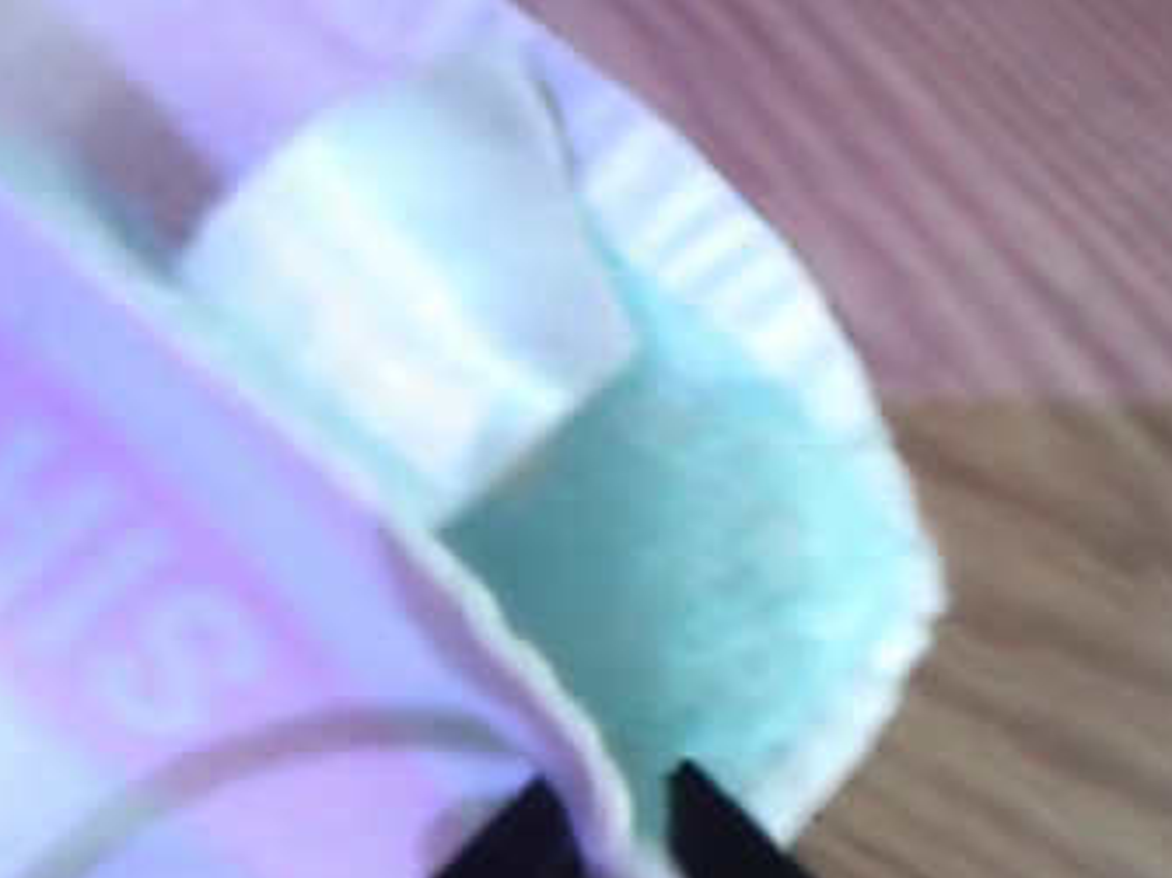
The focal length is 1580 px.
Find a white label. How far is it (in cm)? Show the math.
Pixel: (418, 281)
Edges: (308, 383), (567, 158)
Apparent size = sqrt((567 - 308)**2 + (383 - 158)**2) = 343 px
True size ~ 3.5 cm
Depth = focal length * true size / apparent size = 1580 * 3.5 / 343 = 16.1 cm
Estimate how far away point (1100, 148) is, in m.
0.174
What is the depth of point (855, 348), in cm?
16.9
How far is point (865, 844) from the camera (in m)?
0.163
